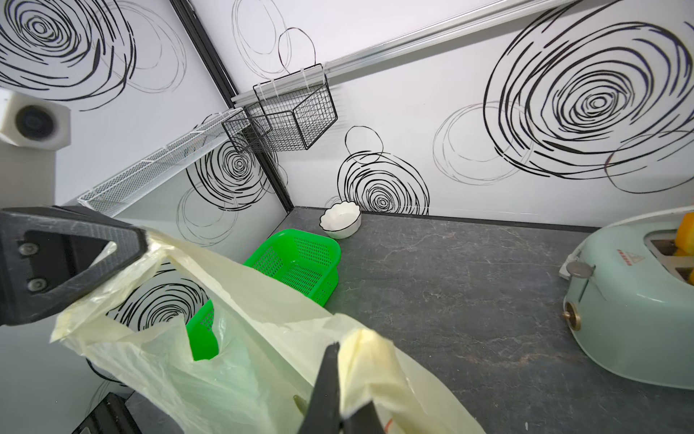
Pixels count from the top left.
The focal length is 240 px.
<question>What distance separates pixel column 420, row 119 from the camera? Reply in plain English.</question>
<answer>It's about 0.591 meters away.</answer>
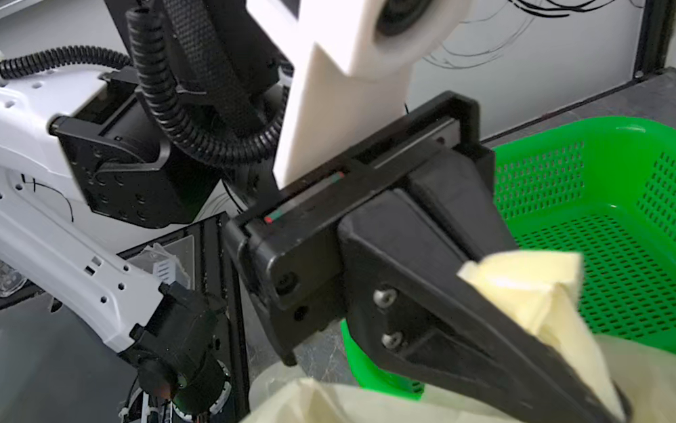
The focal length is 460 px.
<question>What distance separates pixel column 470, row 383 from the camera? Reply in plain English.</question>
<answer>It's about 0.136 meters away.</answer>
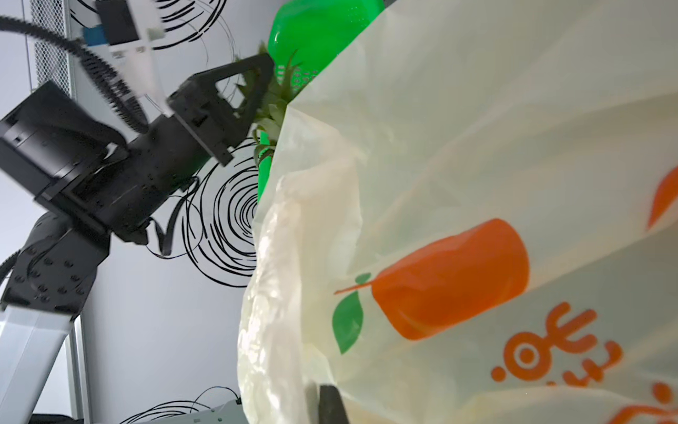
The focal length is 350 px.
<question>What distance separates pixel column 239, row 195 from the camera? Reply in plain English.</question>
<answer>It's about 0.734 meters away.</answer>
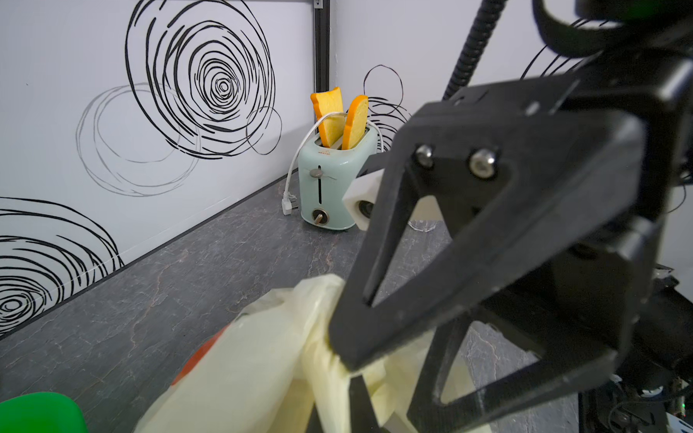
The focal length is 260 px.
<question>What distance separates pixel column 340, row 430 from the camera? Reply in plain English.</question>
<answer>It's about 0.061 meters away.</answer>
